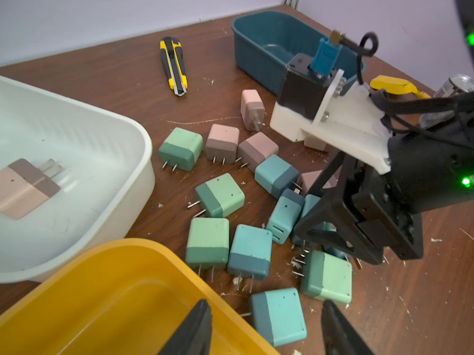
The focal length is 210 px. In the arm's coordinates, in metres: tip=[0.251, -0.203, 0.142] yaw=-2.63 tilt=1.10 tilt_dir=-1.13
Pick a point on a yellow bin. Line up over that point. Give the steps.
Yellow bin: pixel (109, 289)
Going straight down, the gripper lands at: (249, 319)
Offset right in the picture ≈ -0.120 m
Offset up in the picture ≈ 0.023 m
Picture right, in the arm's axes = (cos(yaw), sin(yaw)) = (cos(-2.63), sin(-2.63)) = (-0.872, -0.490)
Picture up, in the arm's axes = (-sin(yaw), cos(yaw)) = (0.490, -0.872)
Move = offset right * picture right + offset up * picture up = -0.120 * (-0.872, -0.490) + 0.023 * (0.490, -0.872) = (0.116, 0.039) m
Goal = tip + move = (0.251, -0.203) + (0.116, 0.039) = (0.367, -0.164) m
Length of the move = sqrt(0.116^2 + 0.039^2) = 0.122 m
Lined up to begin with (within 0.02 m)? 0.122 >= 0.02, so no
